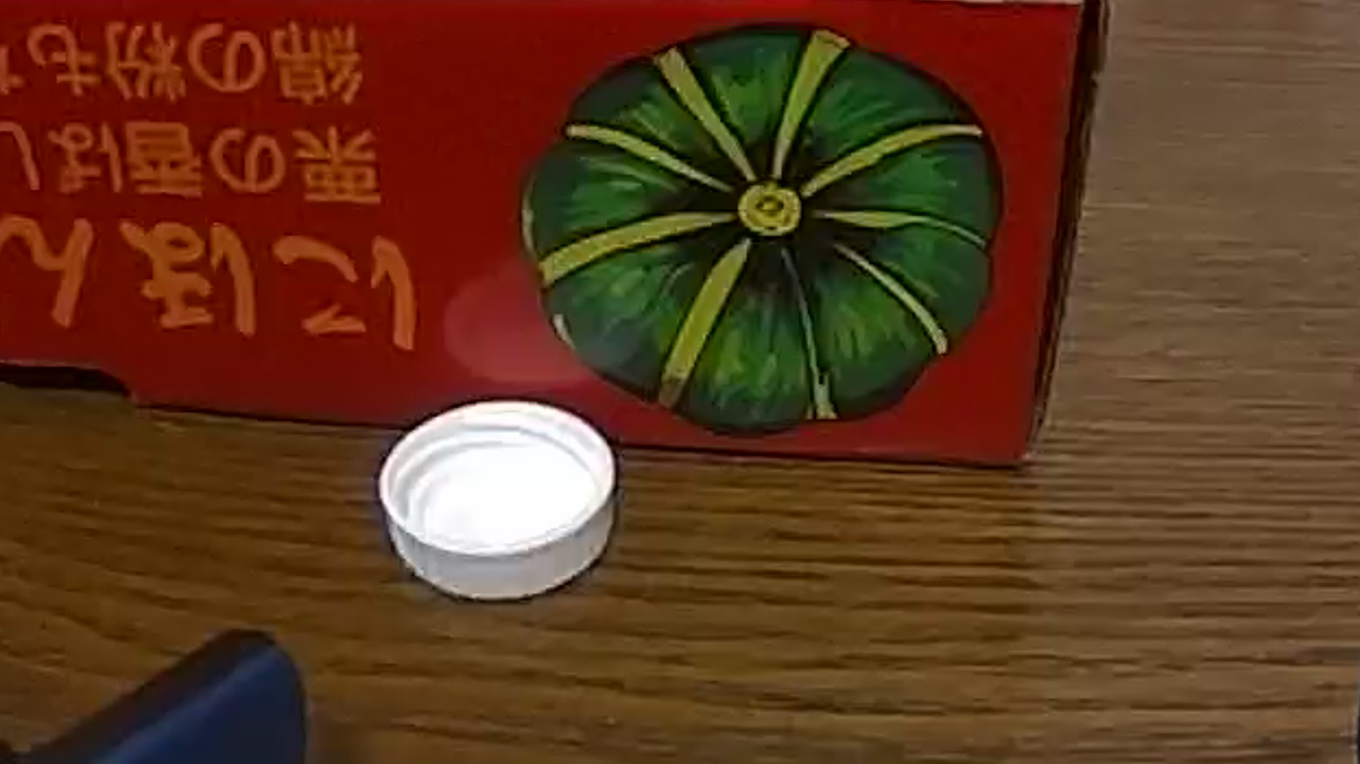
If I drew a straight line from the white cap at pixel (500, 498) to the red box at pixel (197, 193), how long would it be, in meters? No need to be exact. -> 0.06 meters
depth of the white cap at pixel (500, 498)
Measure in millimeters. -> 201 millimeters
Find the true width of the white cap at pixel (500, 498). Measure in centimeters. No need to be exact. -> 3 centimeters
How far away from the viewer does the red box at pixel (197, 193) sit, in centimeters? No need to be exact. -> 20 centimeters
